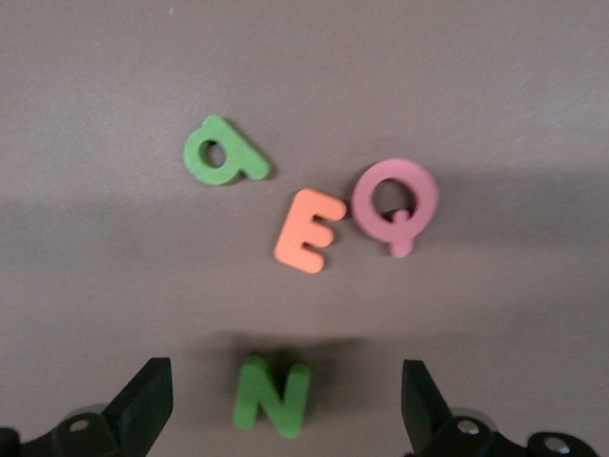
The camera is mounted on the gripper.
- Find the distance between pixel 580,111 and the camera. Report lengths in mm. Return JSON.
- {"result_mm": 157}
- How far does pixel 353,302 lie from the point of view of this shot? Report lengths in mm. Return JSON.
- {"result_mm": 175}
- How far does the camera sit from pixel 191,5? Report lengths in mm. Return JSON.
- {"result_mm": 163}
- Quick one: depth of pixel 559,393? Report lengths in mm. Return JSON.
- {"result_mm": 173}
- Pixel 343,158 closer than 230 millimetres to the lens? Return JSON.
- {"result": true}
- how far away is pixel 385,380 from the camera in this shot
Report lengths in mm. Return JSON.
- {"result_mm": 179}
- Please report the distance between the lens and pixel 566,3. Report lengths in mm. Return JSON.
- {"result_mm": 152}
